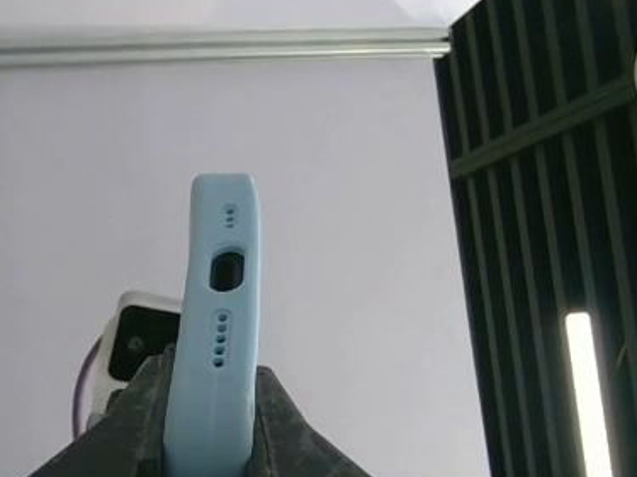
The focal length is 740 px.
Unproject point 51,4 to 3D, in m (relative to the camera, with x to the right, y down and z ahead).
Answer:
(-0.301, -0.264, 0.807)

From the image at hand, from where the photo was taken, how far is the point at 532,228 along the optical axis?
2804 mm

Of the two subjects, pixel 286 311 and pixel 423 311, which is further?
pixel 423 311

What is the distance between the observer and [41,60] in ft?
2.93

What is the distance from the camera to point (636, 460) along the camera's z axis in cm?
234.8

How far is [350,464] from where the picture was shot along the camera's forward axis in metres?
0.09

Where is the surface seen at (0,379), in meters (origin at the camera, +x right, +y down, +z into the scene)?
(-0.382, 0.169, 0.831)

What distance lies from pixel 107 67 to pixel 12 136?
0.500ft

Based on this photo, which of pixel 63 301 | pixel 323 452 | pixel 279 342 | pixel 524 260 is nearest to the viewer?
pixel 323 452

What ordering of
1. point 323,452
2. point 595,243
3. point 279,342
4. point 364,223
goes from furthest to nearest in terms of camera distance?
point 595,243 → point 364,223 → point 279,342 → point 323,452

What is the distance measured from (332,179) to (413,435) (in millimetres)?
364

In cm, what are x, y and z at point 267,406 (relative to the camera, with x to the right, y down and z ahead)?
(-0.8, 2.6, 11.2)

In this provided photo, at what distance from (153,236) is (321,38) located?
355mm

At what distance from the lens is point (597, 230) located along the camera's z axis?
2493 millimetres

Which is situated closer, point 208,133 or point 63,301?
point 63,301

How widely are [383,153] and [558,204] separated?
1.75 meters

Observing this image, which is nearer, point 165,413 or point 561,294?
point 165,413

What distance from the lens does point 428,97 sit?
1085 millimetres

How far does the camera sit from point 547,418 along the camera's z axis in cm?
278.0

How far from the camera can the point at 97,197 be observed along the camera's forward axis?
0.90m

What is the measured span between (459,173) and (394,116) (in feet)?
7.22

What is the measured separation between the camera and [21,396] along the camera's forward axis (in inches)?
32.94

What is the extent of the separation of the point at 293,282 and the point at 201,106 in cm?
26.2
